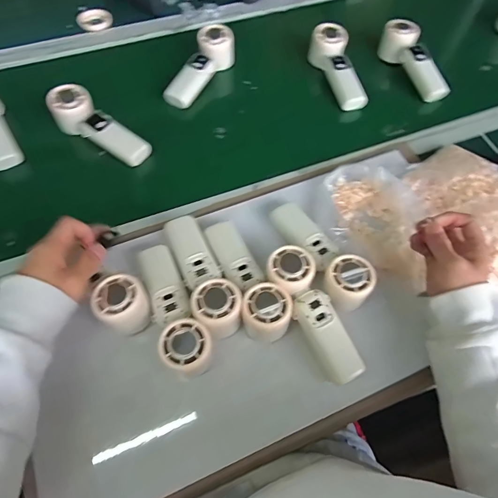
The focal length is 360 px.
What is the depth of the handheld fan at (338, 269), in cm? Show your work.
Edges: (287, 202), (363, 302)
Real size ≈ 16.1 cm
Size in the image = √((363 − 287)² + (302 − 202)²) = 126 px
Depth = focal length × real size ÷ size in the image = 360 × 16.1 ÷ 126 = 46.0 cm
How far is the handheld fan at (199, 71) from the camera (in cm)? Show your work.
Edges: (227, 25), (179, 109)
Real size ≈ 16.9 cm
Size in the image = √((227 − 179)² + (109 − 25)²) = 97 px
Depth = focal length × real size ÷ size in the image = 360 × 16.9 ÷ 97 = 62.7 cm
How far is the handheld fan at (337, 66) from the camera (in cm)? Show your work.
Edges: (321, 23), (348, 111)
Real size ≈ 16.4 cm
Size in the image = √((348 − 321)² + (111 − 23)²) = 92 px
Depth = focal length × real size ÷ size in the image = 360 × 16.4 ÷ 92 = 64.2 cm
